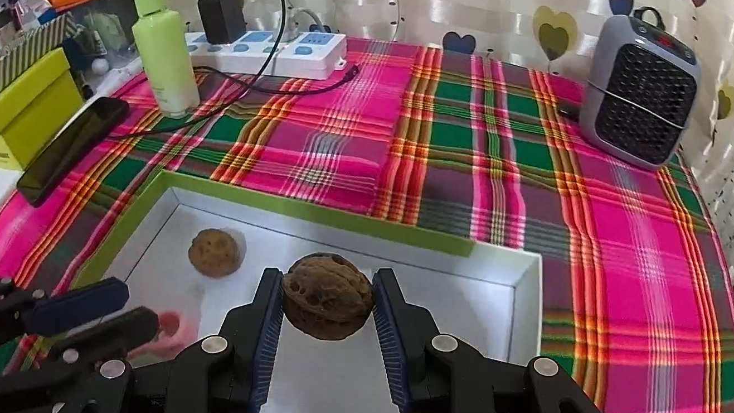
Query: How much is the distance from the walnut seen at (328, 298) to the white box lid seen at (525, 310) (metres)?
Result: 0.115
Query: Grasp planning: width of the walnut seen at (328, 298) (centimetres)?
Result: 2.9
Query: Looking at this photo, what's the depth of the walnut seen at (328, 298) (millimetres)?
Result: 102
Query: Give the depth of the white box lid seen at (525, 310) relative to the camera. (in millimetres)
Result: 147
